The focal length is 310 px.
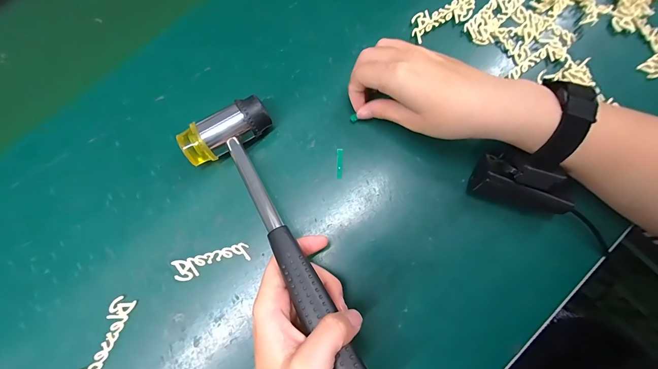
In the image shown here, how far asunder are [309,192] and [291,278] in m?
0.091

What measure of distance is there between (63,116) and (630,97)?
576 millimetres

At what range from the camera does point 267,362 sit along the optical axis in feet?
0.616

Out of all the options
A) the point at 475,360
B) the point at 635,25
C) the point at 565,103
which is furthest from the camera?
the point at 635,25

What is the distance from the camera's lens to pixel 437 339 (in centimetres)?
25.1

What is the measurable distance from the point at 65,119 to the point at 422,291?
373 mm

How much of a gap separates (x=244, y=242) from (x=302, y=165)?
85 mm

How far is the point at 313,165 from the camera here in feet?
0.933

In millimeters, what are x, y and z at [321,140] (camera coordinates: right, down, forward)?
(-7, -42, 288)

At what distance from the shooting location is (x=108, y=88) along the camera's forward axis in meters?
0.308

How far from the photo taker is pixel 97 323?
0.256m

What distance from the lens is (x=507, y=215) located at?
26.6 centimetres

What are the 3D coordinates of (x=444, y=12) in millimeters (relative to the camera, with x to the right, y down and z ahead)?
(114, -170, 305)

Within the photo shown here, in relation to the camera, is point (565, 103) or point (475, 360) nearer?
point (565, 103)

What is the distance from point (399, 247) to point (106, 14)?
39.7 centimetres

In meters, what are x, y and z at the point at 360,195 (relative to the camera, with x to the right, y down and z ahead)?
(0.028, 0.010, 0.276)

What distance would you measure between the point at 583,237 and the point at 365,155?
194 mm

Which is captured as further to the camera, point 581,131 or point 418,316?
point 418,316

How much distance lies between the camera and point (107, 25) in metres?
0.337

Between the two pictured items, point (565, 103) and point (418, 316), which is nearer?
point (565, 103)

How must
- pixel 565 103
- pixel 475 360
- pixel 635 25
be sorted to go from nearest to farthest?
pixel 565 103
pixel 475 360
pixel 635 25

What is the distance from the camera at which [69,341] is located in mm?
253

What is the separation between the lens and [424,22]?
30.4 centimetres
